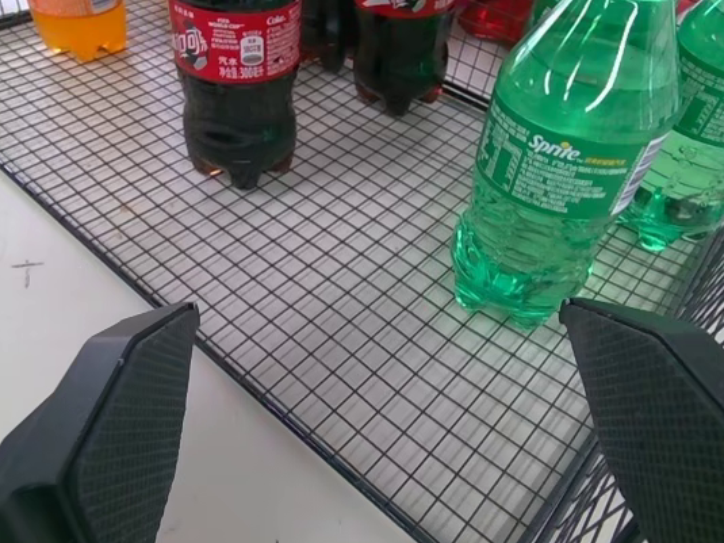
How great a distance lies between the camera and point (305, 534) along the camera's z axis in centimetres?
18.8

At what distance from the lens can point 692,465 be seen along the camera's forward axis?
0.067 metres

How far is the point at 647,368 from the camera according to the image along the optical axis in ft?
0.253

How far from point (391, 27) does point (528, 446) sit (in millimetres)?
239

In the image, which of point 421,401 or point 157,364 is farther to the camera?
point 421,401

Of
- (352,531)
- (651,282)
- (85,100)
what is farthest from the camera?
(85,100)

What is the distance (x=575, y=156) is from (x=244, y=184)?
185 mm

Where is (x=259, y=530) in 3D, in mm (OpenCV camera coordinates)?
(-37, 93, 186)

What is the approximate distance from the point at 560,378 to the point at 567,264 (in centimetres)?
5.8

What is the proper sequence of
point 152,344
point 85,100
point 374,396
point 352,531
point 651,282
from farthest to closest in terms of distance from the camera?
point 85,100 > point 651,282 > point 374,396 > point 352,531 > point 152,344

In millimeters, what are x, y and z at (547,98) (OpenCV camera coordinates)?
(61, -57, 182)

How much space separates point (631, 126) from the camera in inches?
7.08

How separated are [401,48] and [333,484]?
25.1cm

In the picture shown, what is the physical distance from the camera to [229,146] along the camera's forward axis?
282 mm

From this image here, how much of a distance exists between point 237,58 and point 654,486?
0.775 ft

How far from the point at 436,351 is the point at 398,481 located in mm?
66

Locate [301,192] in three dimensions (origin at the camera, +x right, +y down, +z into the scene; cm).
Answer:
(-3.6, -4.6, 31.8)

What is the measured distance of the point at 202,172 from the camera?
31.0 centimetres

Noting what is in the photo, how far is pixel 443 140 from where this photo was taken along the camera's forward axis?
371mm

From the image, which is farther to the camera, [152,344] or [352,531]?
[352,531]

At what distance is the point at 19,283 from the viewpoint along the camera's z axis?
248mm

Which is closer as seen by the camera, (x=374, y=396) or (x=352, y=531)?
(x=352, y=531)

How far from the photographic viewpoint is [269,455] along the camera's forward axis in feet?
0.675
